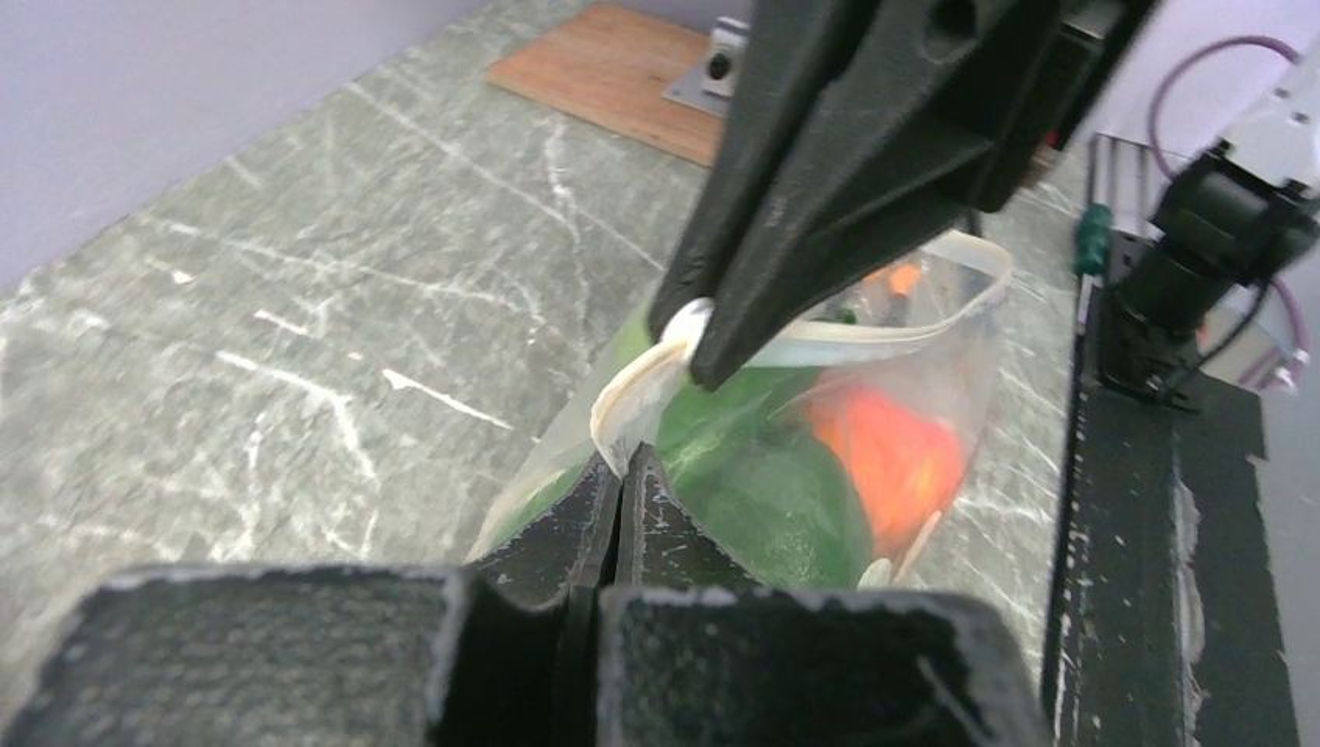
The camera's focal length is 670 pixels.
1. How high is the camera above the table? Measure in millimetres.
about 357mm
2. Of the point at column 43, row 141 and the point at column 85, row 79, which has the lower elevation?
the point at column 43, row 141
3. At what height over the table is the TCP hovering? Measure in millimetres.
about 229mm
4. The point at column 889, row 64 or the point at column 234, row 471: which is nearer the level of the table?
the point at column 234, row 471
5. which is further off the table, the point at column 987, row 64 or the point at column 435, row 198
the point at column 987, row 64
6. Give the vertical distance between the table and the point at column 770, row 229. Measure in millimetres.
about 276mm
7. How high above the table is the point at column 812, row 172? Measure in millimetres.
about 287mm
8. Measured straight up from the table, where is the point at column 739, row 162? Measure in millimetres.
about 283mm
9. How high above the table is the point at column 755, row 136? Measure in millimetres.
about 288mm
